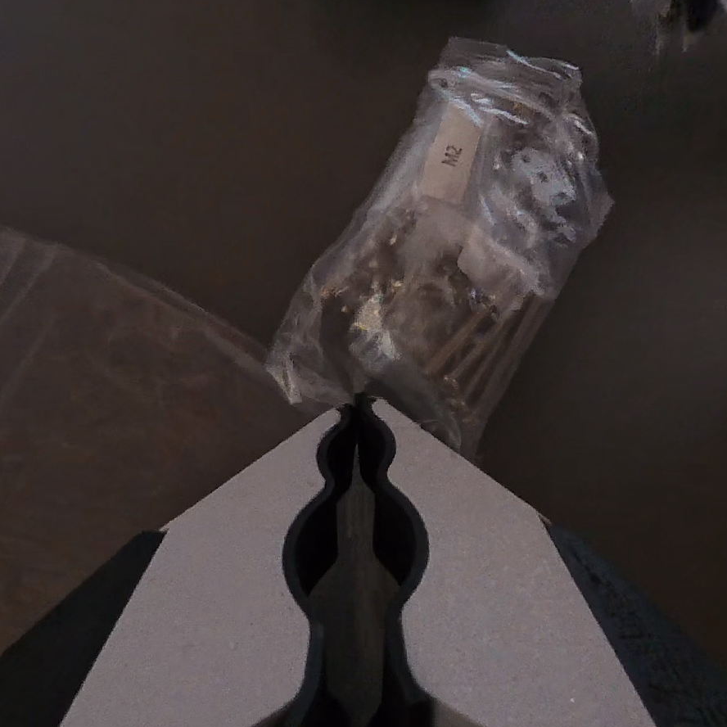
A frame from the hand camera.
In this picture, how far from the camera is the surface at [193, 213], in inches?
Approximately 7 inches.
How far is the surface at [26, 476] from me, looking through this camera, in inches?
Approximately 5 inches.
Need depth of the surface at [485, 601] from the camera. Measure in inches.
Approximately 3 inches.
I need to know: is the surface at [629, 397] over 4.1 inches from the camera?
Yes.
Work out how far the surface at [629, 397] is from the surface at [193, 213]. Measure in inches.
Approximately 5 inches.
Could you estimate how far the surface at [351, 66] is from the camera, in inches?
Approximately 8 inches.
